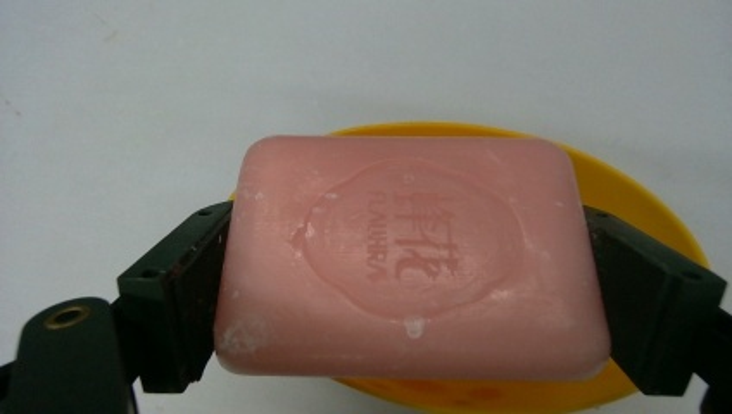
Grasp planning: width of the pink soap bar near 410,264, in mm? About 49 millimeters, judging by the image.
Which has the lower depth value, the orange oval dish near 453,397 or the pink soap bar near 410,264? It looks like the pink soap bar is nearer.
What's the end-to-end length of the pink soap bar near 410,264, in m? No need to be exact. Roughly 0.07 meters.
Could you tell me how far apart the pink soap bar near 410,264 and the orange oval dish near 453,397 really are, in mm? Roughly 45 millimeters in a straight line.
